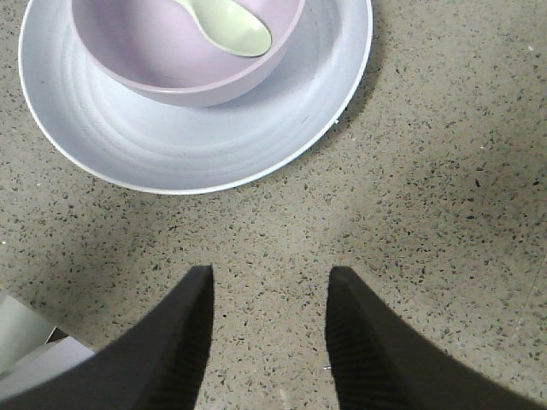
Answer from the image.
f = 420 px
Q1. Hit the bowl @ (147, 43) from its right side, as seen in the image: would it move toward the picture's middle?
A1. No.

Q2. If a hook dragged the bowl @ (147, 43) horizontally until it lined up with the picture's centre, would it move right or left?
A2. Right.

